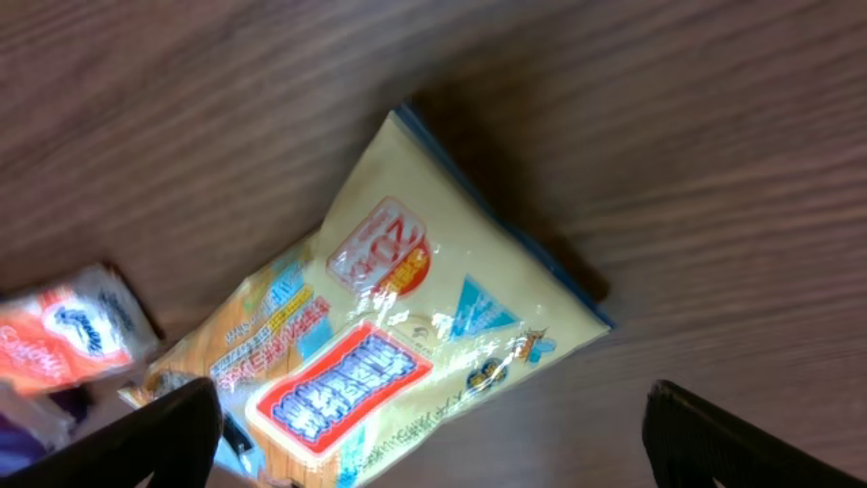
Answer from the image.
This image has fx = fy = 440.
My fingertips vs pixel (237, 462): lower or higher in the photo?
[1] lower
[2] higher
2
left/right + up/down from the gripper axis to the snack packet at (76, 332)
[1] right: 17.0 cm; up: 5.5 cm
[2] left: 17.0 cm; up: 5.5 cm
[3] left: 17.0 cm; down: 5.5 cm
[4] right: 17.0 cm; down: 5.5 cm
3
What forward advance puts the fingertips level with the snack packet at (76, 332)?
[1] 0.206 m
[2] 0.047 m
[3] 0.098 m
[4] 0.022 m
3
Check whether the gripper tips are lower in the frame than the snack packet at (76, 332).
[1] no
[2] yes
2
